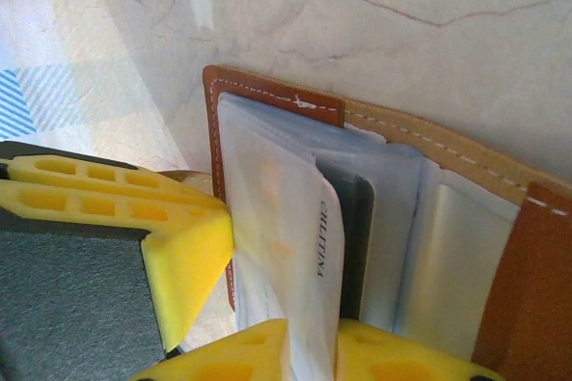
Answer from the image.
Find the gripper-frame vertical offset from the pointing axis to the thin white card at (x=317, y=216). Use cm. No need to be exact. Write numbers in words. three centimetres up
Please report the up or down distance, in the wrist camera image, between the gripper's pointing line and the dark grey card at (x=359, y=218). Use cm. No need to be exact. Write numbers in words. three centimetres up
distance left right from fingers to the dark grey card at (x=359, y=218) (cm)? No need to be exact. Write numbers in words. one centimetre right
